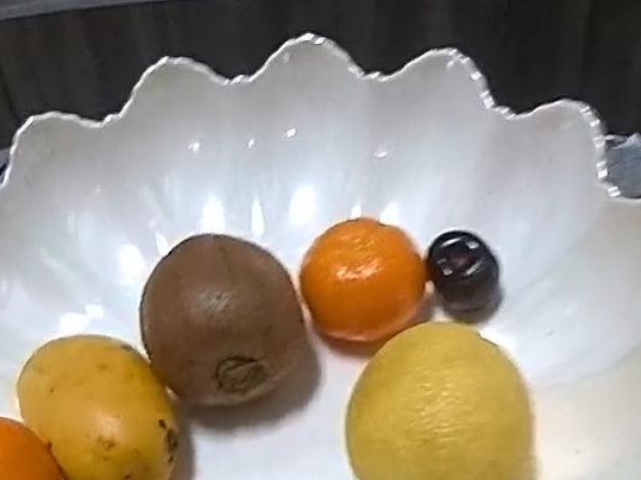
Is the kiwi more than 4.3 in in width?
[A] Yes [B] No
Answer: [B] No
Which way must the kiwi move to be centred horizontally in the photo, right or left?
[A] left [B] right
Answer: [B] right
